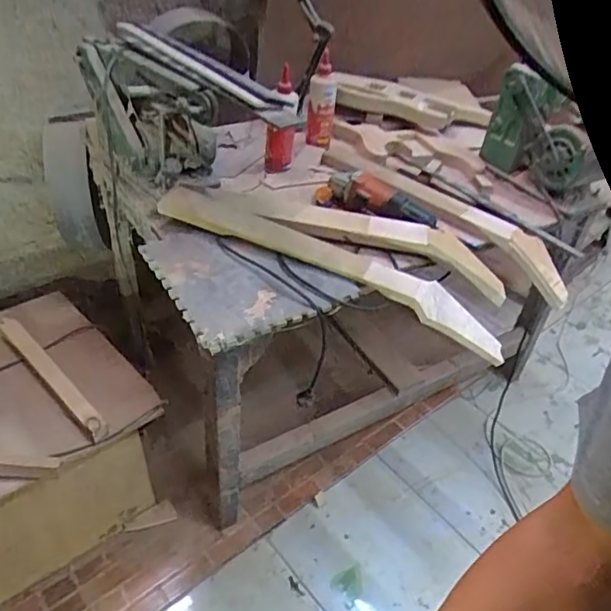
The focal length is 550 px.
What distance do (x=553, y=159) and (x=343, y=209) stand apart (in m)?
0.503

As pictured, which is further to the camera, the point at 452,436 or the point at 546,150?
the point at 452,436

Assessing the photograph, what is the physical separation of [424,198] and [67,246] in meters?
1.005

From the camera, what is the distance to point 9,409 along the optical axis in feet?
3.648

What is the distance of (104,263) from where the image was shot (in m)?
1.682

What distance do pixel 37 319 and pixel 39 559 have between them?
555 millimetres

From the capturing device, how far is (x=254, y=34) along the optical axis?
4.616 feet

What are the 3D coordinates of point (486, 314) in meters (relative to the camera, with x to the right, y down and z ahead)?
(0.718, 0.035, 2.196)

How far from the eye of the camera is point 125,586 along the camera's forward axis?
1.217 m

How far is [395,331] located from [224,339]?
3.798 feet

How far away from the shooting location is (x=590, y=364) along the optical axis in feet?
6.215

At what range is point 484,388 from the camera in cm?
179.5

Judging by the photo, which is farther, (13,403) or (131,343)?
(131,343)

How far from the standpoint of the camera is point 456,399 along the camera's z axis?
1753 millimetres

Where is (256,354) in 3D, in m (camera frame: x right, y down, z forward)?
(-0.094, 0.094, 1.054)

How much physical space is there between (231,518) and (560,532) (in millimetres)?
1069

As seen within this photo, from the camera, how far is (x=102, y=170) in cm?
126.2

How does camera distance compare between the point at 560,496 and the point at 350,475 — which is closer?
the point at 560,496

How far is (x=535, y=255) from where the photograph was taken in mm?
1096

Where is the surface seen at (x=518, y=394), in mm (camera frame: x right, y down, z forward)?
(687, 287, 1789)

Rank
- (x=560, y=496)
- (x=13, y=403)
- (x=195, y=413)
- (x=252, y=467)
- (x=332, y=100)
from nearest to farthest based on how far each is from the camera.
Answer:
(x=560, y=496) < (x=13, y=403) < (x=252, y=467) < (x=332, y=100) < (x=195, y=413)

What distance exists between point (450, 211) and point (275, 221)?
390mm

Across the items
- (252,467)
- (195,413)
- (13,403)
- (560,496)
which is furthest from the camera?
(195,413)
